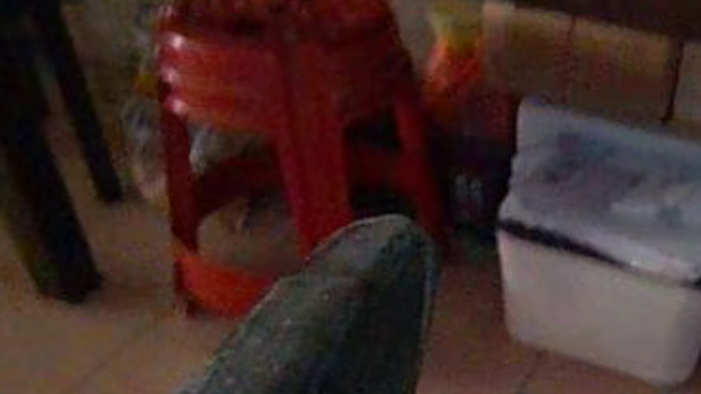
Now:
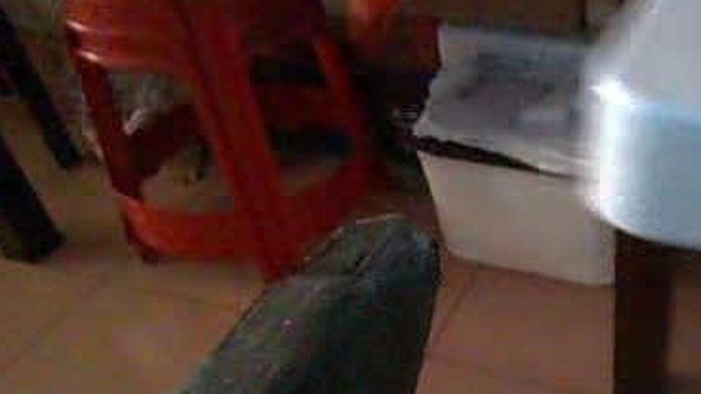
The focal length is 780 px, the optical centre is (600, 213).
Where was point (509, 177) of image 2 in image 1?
[590, 267]
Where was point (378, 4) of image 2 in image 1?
[457, 73]
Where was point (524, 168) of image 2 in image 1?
[611, 261]
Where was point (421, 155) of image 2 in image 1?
[501, 233]
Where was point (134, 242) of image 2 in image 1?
[181, 293]
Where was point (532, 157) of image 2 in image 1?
[621, 250]
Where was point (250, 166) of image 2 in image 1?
[327, 232]
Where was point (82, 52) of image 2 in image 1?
[174, 101]
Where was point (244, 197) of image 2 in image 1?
hidden
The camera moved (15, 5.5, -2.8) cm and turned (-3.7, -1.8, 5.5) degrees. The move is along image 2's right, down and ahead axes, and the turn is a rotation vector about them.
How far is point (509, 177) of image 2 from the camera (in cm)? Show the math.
Same point in image 1: (590, 267)
Lens distortion: small
With the camera's turn undone = (590, 267) rotated by (3.7, 1.8, -5.5) degrees = (617, 216)
Disparity in x = 617 − 509 = 108 px
Pixels from centre = 617 − 600 = 17 px
Depth = (focal length × move right − pixels from centre × move ahead) / disparity = (780 × 15 − 17 × (-2.8)) / 108 = (11700 − (-47.6)) / 108 = 11747.6 / 108 = 108.8 cm
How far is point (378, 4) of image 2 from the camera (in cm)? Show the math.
Same point in image 1: (457, 73)
Lens distortion: small
With the camera's turn undone = (457, 73) rotated by (3.7, 1.8, -5.5) degrees = (465, 35)
Disparity in x = 465 − 378 = 87 px
Pixels from centre = 465 − 600 = -135 px
Depth = (focal length × move right − pixels from centre × move ahead) / disparity = (780 × 15 − (-135) × (-2.8)) / 87 = (11700 − 378) / 87 = 11322 / 87 = 130.1 cm
